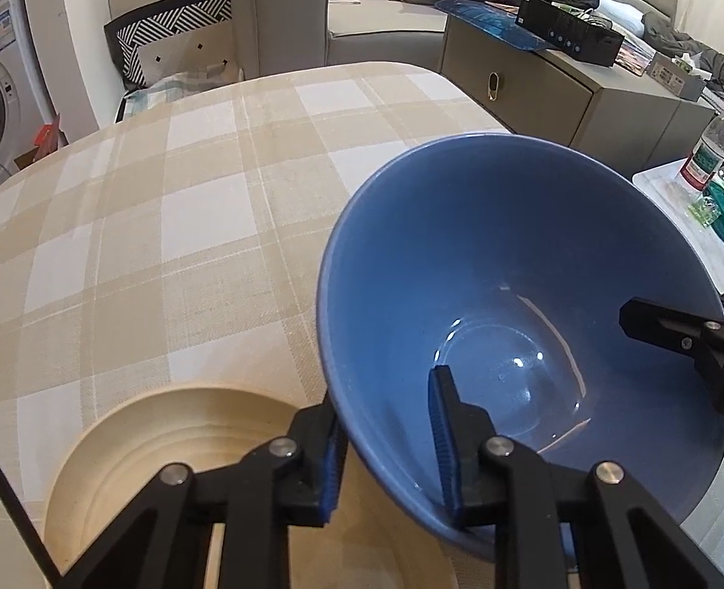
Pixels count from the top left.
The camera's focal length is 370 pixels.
Q1. How far off is the spot at (620, 435) from whoever took this picture in centimeters? A rough figure will do. Return JSON.
A1. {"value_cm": 12}

Q2. From the spot at (309, 576), how far is the spot at (620, 435) in centimeters? A rough figure will do. Return JSON.
A2. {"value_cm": 16}

Q3. Say the depth of the spot at (171, 398). (Unit: centimeters) A rough figure will do. Return JSON.
A3. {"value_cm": 15}

Q4. How much distance separates the camera from the spot at (699, 313) in centimeters? A rough figure will do. Return JSON.
A4. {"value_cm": 11}

